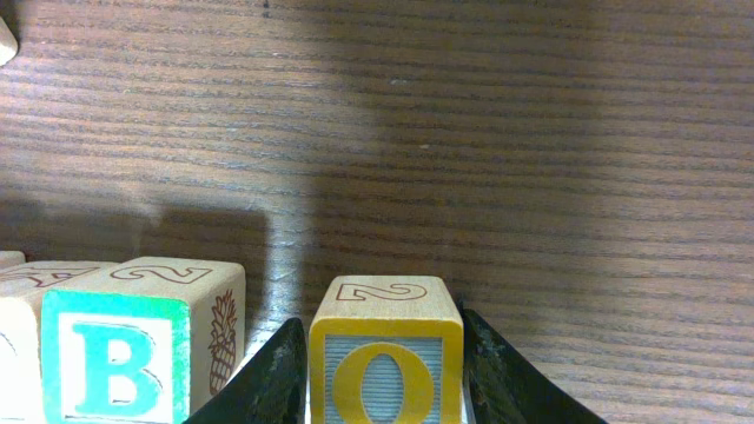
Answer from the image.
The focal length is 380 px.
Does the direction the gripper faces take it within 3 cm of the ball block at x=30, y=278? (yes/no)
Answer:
no
